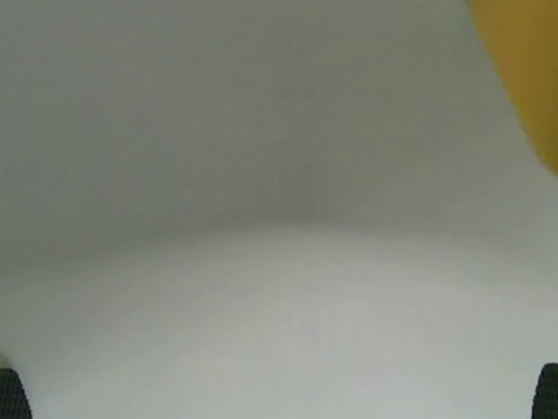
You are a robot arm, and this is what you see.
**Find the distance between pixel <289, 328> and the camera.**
About 0.120 metres.

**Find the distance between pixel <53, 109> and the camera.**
About 0.085 metres.

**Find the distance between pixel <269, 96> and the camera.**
About 0.103 metres.

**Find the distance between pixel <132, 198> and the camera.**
About 0.095 metres.

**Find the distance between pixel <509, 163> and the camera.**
About 0.140 metres.

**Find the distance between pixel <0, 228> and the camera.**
About 0.086 metres.

